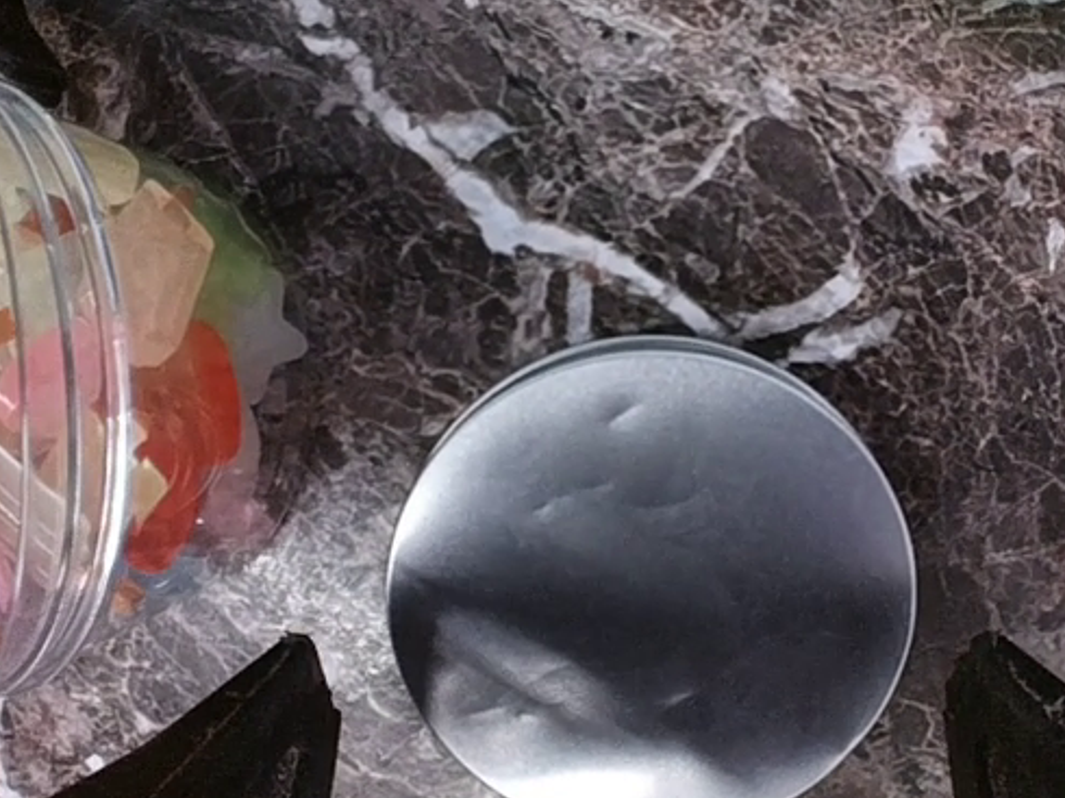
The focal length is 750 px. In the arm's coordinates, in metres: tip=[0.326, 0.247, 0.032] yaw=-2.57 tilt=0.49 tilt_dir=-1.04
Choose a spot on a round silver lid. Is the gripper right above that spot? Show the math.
Round silver lid: at (655, 603)
Spot straight below the gripper: (639, 660)
Gap right in the picture ≈ 0.002 m
Gap up in the picture ≈ 0.009 m
Picture right, in the arm's axes = (cos(yaw), sin(yaw)) = (cos(-2.57), sin(-2.57)) = (-0.841, -0.541)
Picture up, in the arm's axes = (-sin(yaw), cos(yaw)) = (0.541, -0.841)
Move = gap right × picture right + gap up × picture up = 0.002 × (-0.841, -0.541) + 0.009 × (0.541, -0.841) = (0.003, -0.009) m
New position = tip + move = (0.326, 0.247) + (0.003, -0.009) = (0.329, 0.238) m
Distance to move = √(0.003² + (-0.009)²) = 0.009 m
Lined up (within 0.02 m)? 0.009 < 0.02, so yes
